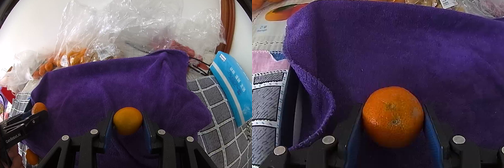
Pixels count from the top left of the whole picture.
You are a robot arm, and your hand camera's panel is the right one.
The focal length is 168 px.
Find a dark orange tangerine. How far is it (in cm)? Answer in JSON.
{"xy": [392, 116], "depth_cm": 9.5}
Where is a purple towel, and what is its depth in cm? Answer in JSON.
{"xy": [423, 45], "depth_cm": 19.9}
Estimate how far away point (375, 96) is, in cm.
10.6
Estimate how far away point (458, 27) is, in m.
0.218
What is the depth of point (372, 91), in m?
0.147
